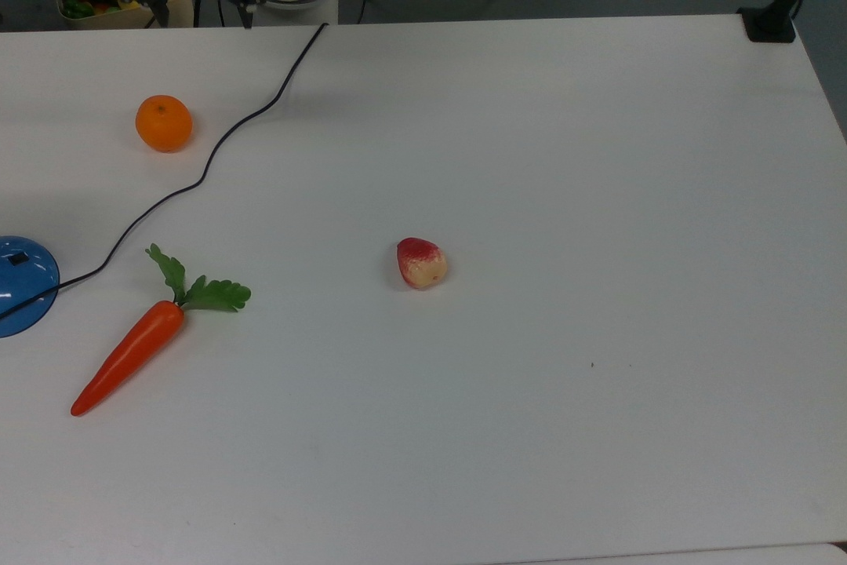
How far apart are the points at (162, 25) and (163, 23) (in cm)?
0.3
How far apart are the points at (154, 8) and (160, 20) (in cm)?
2.0
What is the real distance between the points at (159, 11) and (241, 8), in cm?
9.1
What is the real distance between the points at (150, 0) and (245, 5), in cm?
9.8
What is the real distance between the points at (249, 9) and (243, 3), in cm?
1.6
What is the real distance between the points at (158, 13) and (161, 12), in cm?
0.8
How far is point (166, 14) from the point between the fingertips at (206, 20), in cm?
4.3
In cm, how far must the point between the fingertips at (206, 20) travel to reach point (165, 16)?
4.3
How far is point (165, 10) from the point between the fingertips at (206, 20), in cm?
4.4
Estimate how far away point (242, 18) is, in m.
0.737
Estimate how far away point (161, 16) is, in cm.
74.5
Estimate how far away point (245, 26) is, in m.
0.751
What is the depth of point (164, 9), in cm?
75.1
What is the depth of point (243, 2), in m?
0.710
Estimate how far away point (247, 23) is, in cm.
74.8
